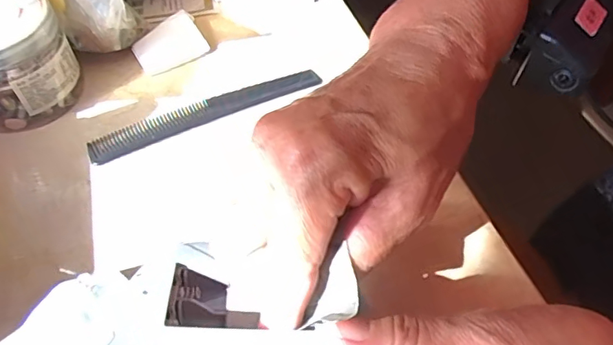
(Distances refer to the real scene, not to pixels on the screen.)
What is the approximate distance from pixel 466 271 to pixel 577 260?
56.6cm

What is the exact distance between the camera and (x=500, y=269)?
274mm

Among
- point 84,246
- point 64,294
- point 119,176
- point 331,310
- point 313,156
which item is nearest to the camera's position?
point 313,156

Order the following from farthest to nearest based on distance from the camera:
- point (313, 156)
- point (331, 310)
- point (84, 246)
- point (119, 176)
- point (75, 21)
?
point (75, 21) > point (119, 176) > point (84, 246) > point (331, 310) > point (313, 156)

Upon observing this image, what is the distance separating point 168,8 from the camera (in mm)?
444

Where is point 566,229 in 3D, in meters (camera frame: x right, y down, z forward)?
(0.396, 0.086, 0.759)

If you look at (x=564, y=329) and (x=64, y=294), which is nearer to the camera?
(x=564, y=329)

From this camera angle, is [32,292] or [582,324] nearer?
[582,324]

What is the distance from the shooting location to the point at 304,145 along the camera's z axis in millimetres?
170

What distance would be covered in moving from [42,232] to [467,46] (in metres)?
0.257

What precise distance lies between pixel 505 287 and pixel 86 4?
12.38 inches

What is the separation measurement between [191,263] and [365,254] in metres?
0.081

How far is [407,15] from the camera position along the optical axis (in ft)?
0.720

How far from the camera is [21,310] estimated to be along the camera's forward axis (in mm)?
270

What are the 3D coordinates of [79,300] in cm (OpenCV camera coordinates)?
(-11.5, 6.4, 25.1)

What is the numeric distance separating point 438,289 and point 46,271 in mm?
220

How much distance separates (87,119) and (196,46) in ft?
0.340

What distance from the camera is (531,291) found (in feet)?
0.868

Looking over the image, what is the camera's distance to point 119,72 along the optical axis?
0.388 meters

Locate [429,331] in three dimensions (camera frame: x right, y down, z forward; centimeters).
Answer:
(4.6, 6.0, 18.7)

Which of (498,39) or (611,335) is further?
(498,39)

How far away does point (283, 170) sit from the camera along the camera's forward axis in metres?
0.174

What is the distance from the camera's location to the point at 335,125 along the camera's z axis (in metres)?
0.174
